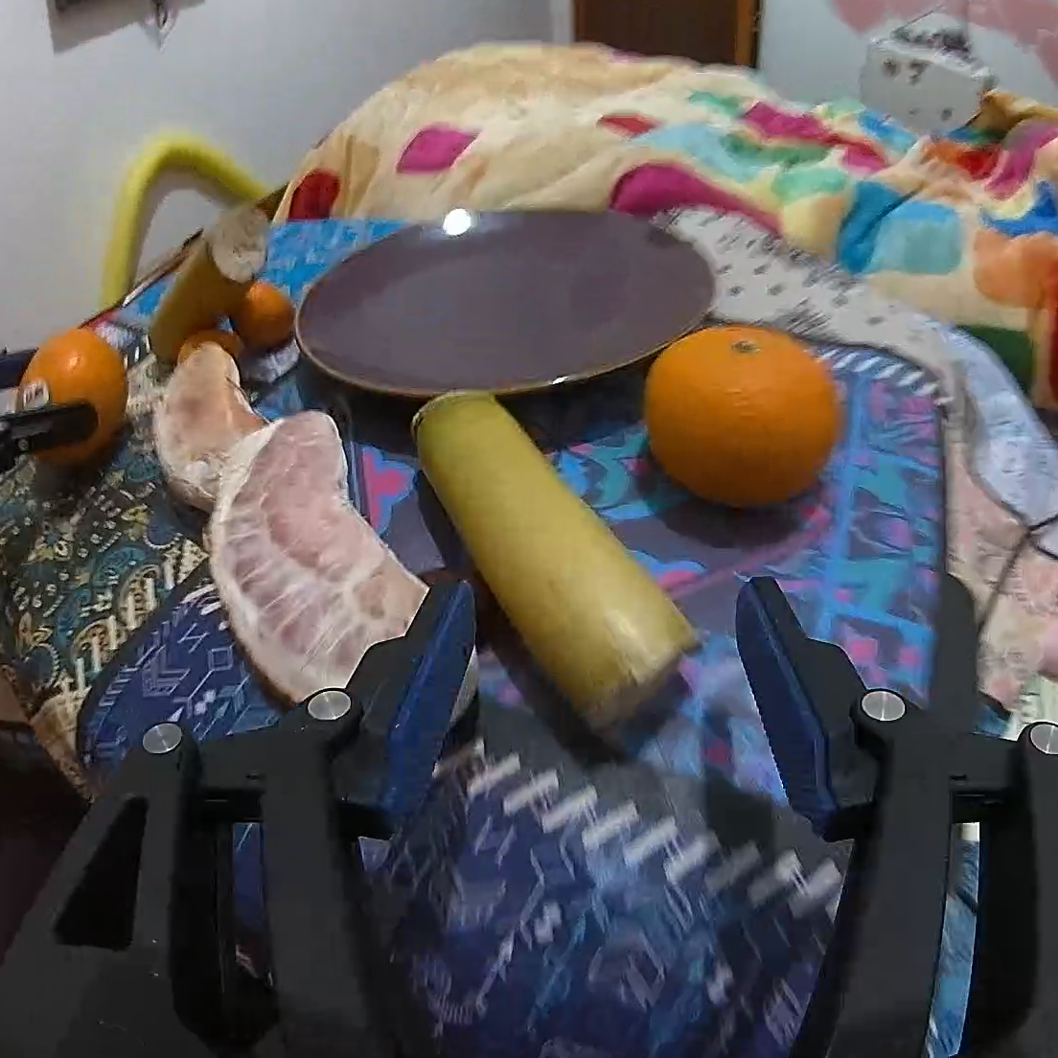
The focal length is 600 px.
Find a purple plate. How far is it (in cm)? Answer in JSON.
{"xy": [503, 303], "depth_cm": 27.4}
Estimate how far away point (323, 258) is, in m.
0.34
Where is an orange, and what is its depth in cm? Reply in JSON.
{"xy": [743, 411], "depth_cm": 16.3}
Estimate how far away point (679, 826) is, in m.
0.11
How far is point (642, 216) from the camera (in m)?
0.46
